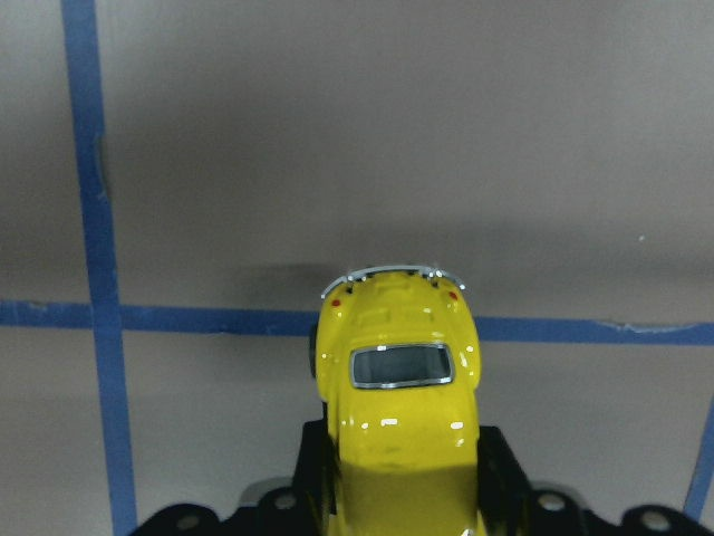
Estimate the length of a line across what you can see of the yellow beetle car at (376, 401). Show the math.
True size ≈ 4.0 cm
Edge pixels: (324, 403), (474, 399)
Size in pixels = √((474 - 324)² + (403 - 399)²) = 150 px
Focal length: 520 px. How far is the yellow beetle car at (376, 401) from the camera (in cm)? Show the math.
Depth = focal length · true size / size in pixels = 520 · 4.0 / 150 = 13.9 cm
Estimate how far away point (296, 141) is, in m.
0.174
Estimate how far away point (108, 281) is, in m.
0.186
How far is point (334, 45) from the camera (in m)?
0.166
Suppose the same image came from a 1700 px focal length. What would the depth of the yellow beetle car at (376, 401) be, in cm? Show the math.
Depth = focal length · true size / size in pixels = 1700 · 4.0 / 150 = 45.3 cm
